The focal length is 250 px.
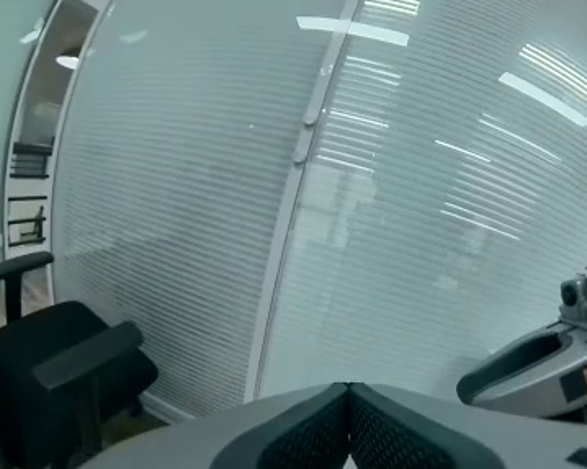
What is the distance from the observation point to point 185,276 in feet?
2.50

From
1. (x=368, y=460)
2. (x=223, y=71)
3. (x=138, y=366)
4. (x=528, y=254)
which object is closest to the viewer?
(x=368, y=460)

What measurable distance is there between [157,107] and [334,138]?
1.896ft

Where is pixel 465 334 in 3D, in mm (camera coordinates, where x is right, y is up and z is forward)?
(477, -277, 550)

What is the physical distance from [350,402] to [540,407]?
126 mm

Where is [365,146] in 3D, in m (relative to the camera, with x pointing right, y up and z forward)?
(0.173, 0.225, 0.588)

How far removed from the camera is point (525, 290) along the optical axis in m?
0.49

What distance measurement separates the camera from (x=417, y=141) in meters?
0.55

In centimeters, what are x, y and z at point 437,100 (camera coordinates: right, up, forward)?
(34.7, 35.4, 52.8)

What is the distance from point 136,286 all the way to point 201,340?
30.8 centimetres

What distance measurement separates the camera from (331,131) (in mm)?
607

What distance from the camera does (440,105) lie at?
0.53 meters

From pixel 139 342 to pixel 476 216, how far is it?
0.86m

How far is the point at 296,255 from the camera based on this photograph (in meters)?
0.66

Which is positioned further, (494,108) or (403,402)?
(494,108)

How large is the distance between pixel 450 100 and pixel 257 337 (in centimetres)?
83.4

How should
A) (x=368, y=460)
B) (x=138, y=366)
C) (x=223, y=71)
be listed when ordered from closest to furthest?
1. (x=368, y=460)
2. (x=138, y=366)
3. (x=223, y=71)

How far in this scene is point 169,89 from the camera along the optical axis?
2.367ft

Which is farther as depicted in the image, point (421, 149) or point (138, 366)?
point (138, 366)

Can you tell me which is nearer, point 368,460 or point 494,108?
point 368,460

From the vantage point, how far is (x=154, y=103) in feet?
2.43

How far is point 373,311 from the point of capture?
61.9cm

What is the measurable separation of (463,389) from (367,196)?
1.691 ft
